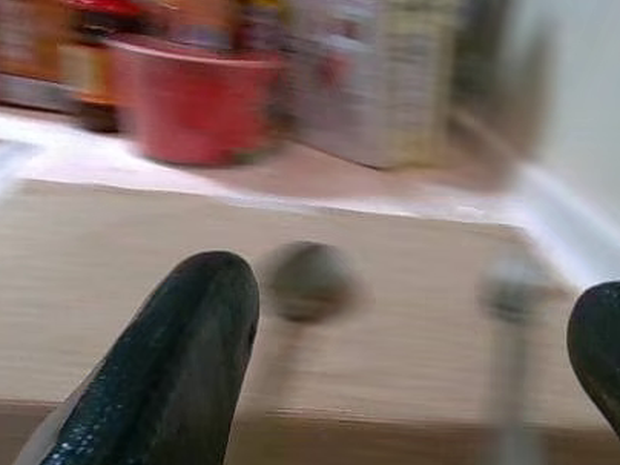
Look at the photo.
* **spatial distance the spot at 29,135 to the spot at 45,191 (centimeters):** 15
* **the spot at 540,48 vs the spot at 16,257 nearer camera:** spot at 16,257
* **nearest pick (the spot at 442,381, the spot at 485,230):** spot at 442,381
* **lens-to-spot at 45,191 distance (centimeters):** 41
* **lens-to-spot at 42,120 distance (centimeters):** 59
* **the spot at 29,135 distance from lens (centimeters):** 54
